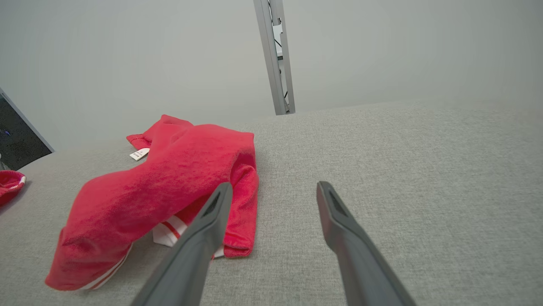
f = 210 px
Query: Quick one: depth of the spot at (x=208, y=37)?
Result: 551 millimetres.
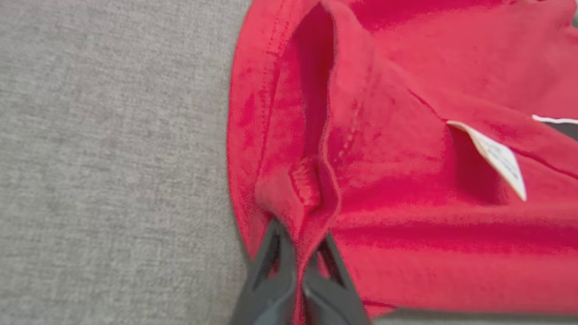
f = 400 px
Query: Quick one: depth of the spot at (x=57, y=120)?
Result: 113 millimetres.
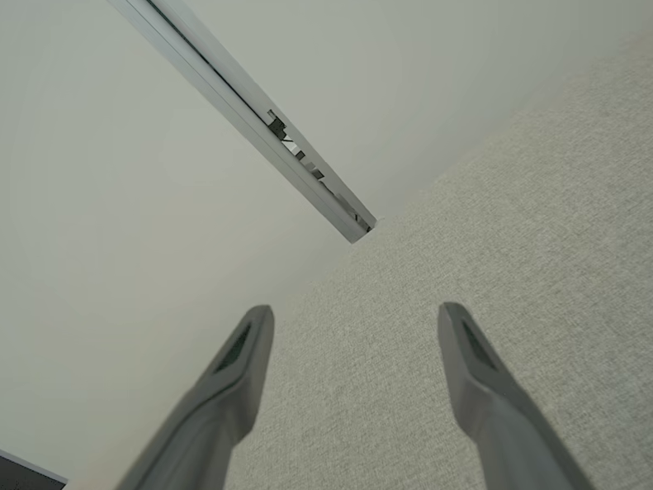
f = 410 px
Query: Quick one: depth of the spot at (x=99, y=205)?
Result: 668 millimetres.
